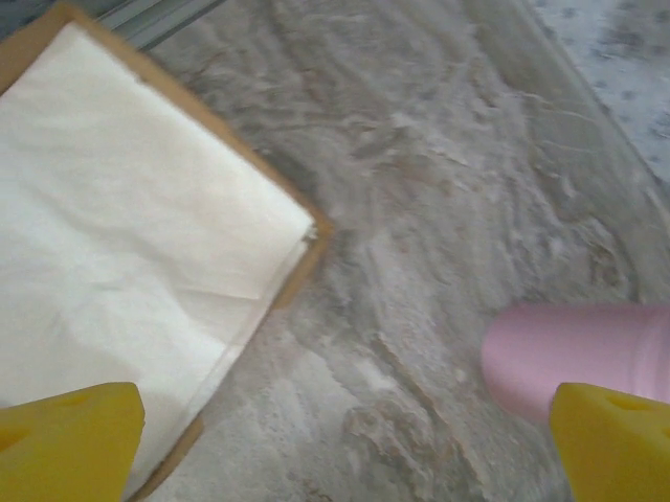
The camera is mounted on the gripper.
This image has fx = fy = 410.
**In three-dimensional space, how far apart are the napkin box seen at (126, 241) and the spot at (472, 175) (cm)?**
Estimated: 30 cm.

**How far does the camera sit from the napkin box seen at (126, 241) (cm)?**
26 cm or so.

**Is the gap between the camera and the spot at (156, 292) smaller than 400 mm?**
yes

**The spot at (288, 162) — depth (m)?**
Around 0.32 m.

